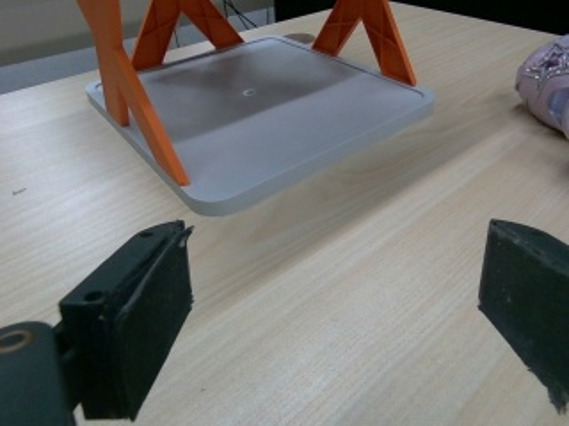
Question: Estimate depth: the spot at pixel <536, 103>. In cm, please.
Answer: 29.9 cm

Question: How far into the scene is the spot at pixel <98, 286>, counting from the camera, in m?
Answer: 0.069 m

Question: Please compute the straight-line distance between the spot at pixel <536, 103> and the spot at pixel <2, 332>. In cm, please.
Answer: 35.9 cm

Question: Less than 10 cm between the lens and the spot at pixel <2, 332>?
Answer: Yes

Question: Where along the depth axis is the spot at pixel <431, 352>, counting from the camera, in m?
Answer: 0.167 m

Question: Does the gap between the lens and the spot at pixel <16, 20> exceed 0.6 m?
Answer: Yes

